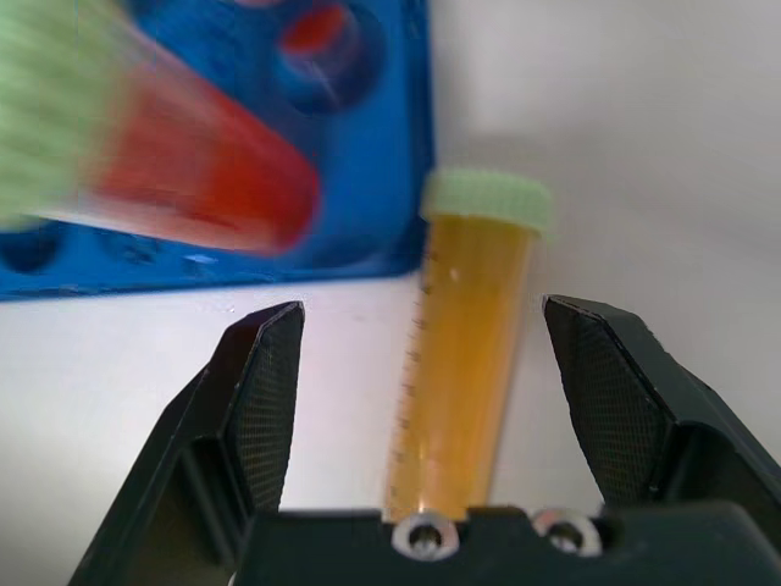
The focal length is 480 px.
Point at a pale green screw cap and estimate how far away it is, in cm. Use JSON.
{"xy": [516, 200], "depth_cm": 11.8}
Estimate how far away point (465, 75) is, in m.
0.147
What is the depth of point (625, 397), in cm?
7.1
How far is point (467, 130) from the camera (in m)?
0.147
